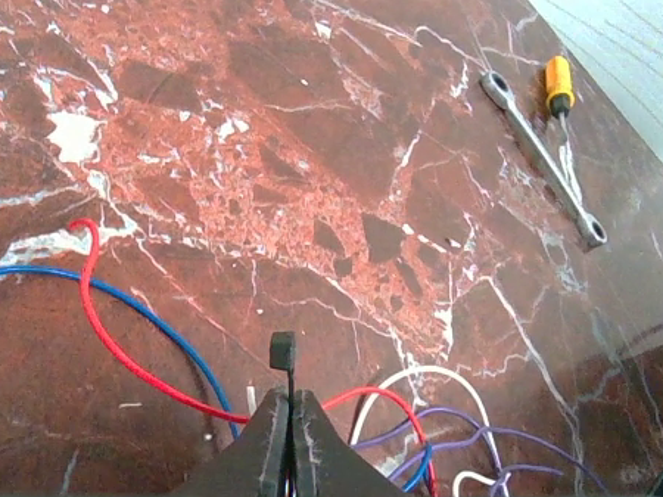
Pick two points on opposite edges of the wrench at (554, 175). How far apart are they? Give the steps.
Real size ≈ 13.5 cm
Endpoints: (486, 73), (600, 245)
Size in pixels = √((600 − 486)² + (245 − 73)²) = 206 px
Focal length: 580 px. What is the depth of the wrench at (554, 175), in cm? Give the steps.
Distance from the camera = focal length × real size / size in pixels = 580 × 13.5 / 206 = 38.0 cm
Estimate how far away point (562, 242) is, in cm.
35.2
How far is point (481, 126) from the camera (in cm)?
35.4
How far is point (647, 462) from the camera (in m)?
0.299
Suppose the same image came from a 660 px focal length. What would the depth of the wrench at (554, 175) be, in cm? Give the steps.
Distance from the camera = focal length × real size / size in pixels = 660 × 13.5 / 206 = 43.3 cm
